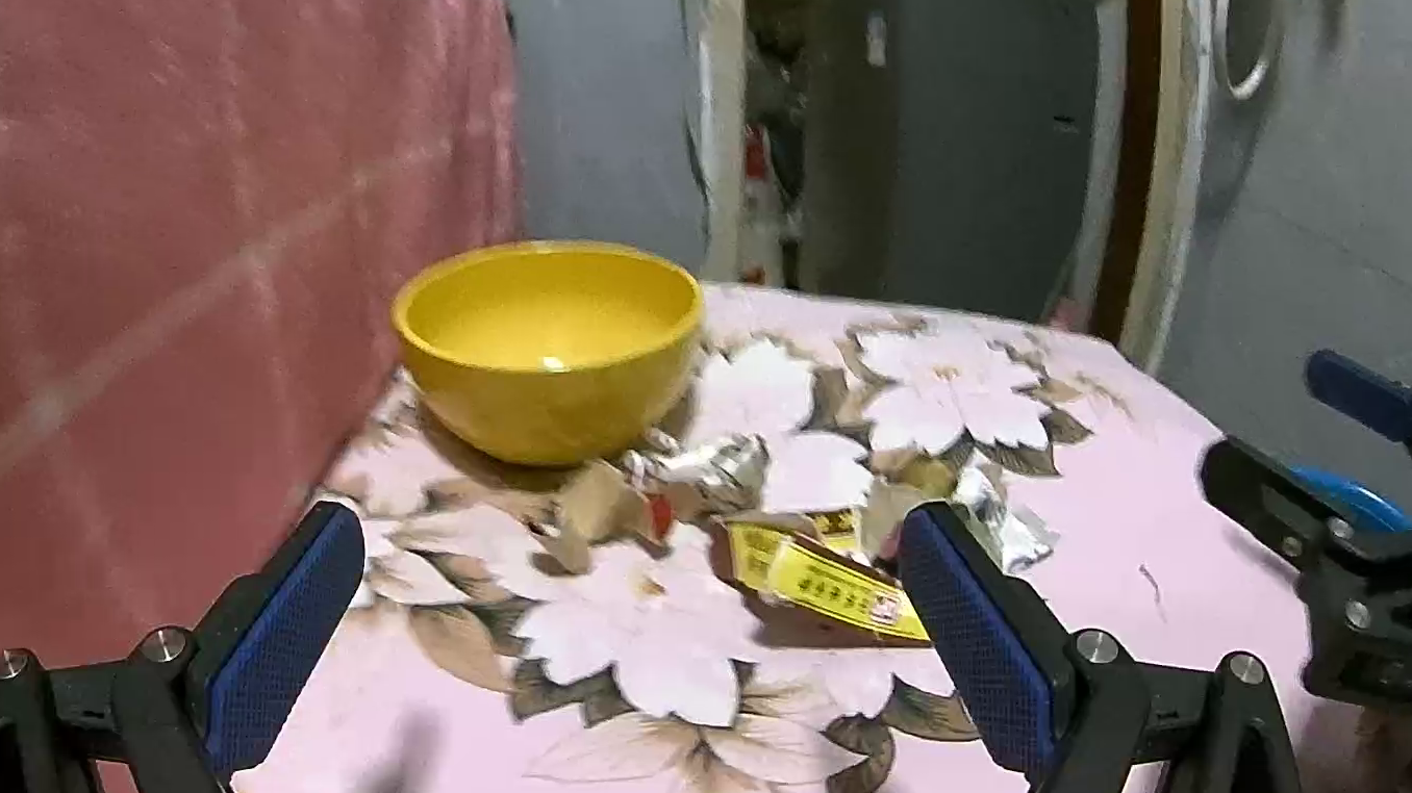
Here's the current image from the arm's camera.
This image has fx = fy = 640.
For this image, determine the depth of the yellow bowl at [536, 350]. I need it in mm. 340mm
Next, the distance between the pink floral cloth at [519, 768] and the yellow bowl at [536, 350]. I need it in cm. 22.9cm
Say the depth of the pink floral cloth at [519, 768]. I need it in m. 0.136m
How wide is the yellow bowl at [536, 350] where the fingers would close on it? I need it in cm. 11.7cm
